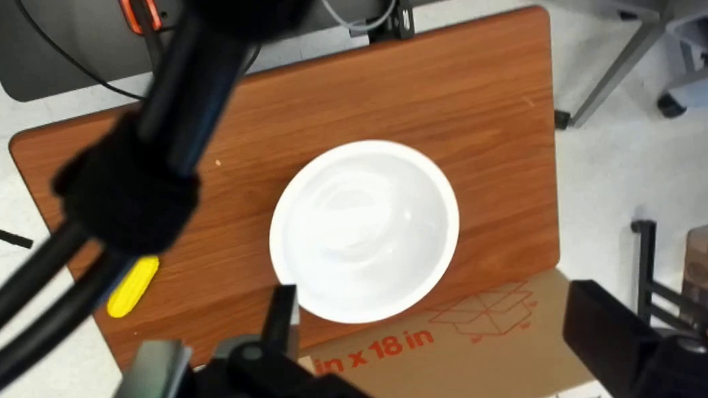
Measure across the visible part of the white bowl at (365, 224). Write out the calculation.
Actual size ≈ 19.8 cm
Edge pixels: (307, 165), (422, 297)
Size in pixels = √((422 - 307)² + (297 - 165)²) = 175 px
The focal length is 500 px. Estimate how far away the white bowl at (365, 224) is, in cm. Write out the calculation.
Distance = focal length × actual size / size in pixels = 500 × 19.8 / 175 = 56.6 cm
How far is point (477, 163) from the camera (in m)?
0.598
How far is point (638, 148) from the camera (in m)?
1.468
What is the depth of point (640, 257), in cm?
160.3
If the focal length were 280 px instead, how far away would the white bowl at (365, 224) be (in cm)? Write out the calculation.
Distance = focal length × actual size / size in pixels = 280 × 19.8 / 175 = 31.7 cm
